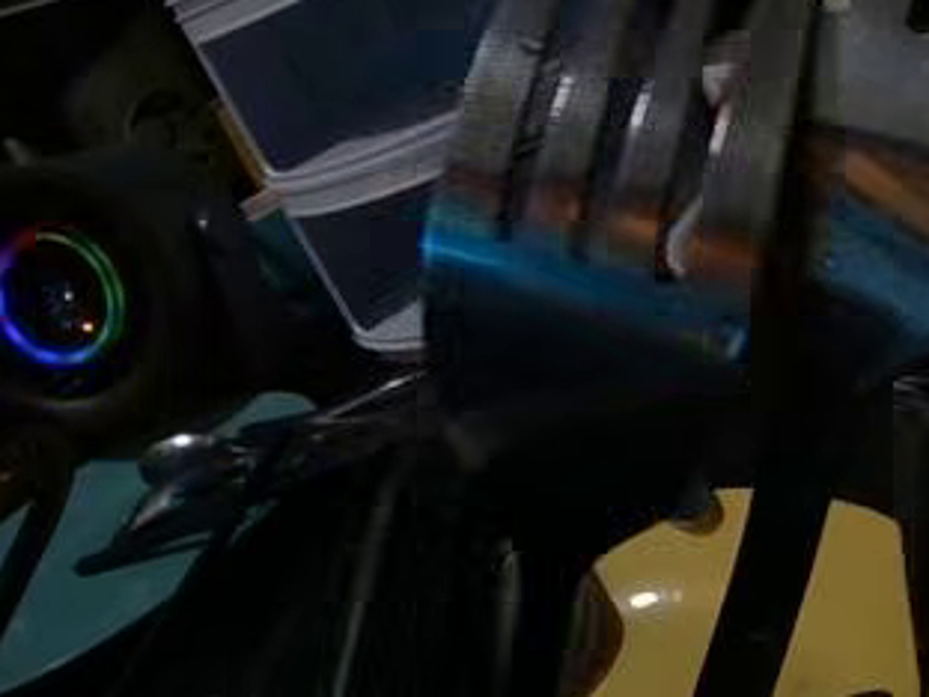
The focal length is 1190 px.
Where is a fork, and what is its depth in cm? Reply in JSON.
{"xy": [591, 320], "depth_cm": 9.4}
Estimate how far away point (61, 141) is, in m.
0.76
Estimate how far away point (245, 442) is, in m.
0.54
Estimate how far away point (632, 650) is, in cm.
32.4
